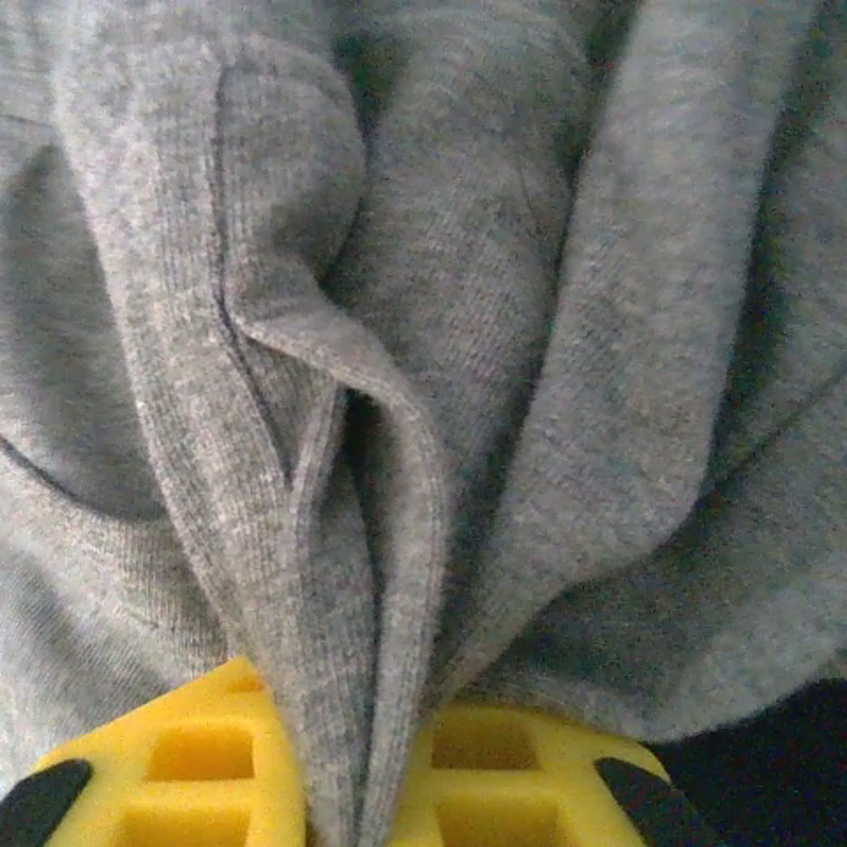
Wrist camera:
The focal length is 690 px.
Looking at the wrist camera feed, what's the up/down separation between the grey cloth at (412, 353) and the gripper's pointing line (centimetres)?

Up 4.5 centimeters

How far left or right should I steer the arm to line up with the grey cloth at (412, 353) (centimetres)?

Right 0.8 centimeters

Give the along-axis distance from the fingertip plane to the grey cloth at (412, 353). (Unit: centimetres)

0.6 centimeters

